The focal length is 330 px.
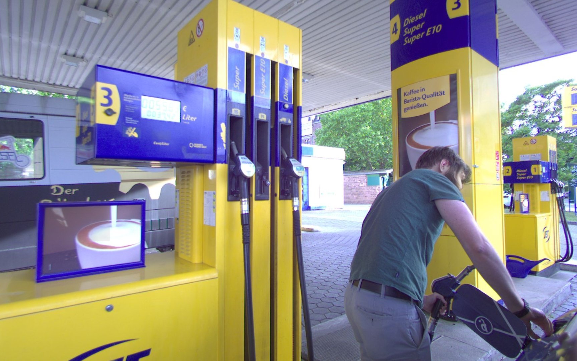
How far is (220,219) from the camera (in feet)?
52.4

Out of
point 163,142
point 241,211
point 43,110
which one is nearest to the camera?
point 163,142

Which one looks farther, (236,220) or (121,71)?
(236,220)

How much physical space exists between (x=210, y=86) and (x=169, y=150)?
1.14 feet

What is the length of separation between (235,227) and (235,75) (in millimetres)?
10852

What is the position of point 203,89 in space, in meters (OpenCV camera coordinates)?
(-0.36, -0.37, 1.37)

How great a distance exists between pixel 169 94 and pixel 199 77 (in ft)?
0.57

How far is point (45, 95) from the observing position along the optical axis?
4424 millimetres

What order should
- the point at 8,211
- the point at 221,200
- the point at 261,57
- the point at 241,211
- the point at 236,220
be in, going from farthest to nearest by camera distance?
the point at 221,200
the point at 241,211
the point at 236,220
the point at 8,211
the point at 261,57

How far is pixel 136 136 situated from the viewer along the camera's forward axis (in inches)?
45.4

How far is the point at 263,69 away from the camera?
1837 millimetres

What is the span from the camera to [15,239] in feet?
13.4

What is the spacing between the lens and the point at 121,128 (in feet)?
4.47

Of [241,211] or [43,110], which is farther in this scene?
[241,211]

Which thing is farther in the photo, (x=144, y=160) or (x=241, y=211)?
(x=241, y=211)

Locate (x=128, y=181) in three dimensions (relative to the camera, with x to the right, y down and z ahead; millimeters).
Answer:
(-2348, 10, 4806)

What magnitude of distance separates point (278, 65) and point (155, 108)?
2.12 ft

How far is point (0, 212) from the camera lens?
4010mm

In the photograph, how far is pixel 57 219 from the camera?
4342mm

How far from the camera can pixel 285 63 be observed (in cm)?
164

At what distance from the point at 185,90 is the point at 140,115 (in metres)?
0.24

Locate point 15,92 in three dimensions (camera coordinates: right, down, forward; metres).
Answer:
(-3.60, -1.11, 4.25)

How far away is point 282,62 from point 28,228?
431cm
